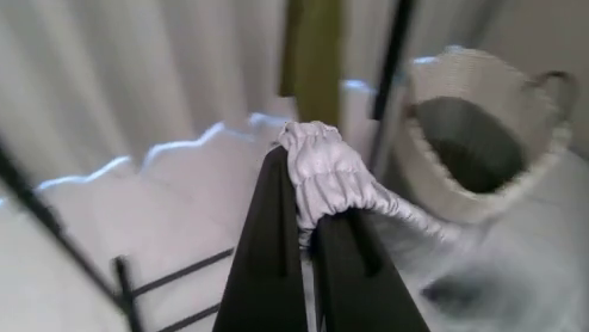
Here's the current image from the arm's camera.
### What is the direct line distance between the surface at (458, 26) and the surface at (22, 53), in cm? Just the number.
166.6

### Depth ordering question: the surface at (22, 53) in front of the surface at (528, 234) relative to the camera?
Yes.

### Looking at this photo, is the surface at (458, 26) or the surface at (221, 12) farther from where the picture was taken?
surface at (458, 26)

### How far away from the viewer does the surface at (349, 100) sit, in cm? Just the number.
161.8

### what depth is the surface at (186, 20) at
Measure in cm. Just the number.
113.6

